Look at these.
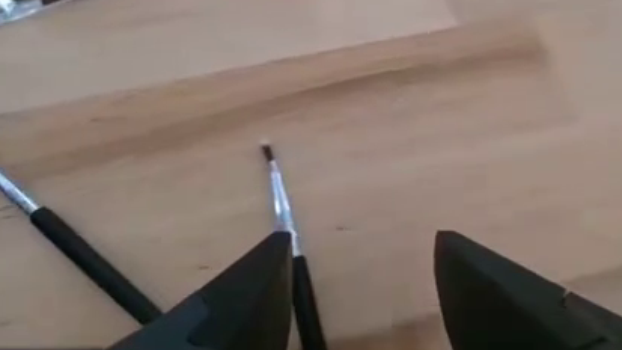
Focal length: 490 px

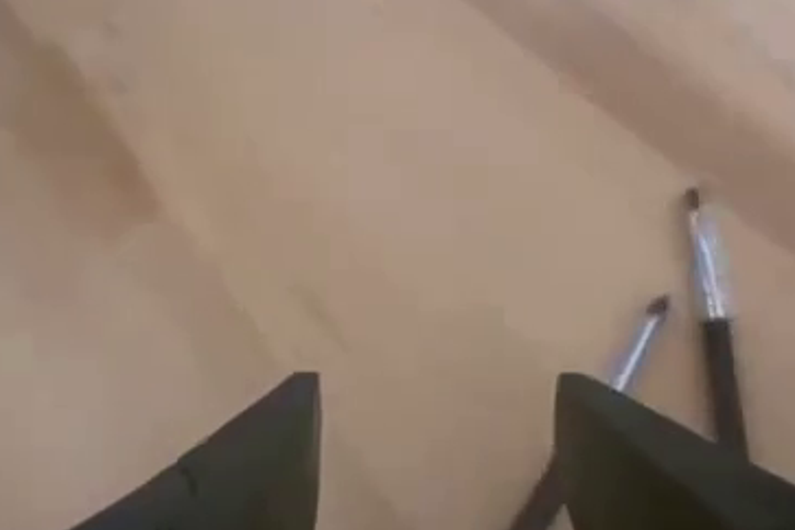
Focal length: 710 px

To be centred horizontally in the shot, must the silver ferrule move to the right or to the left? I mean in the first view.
Right
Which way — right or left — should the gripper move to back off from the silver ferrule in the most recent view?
Left
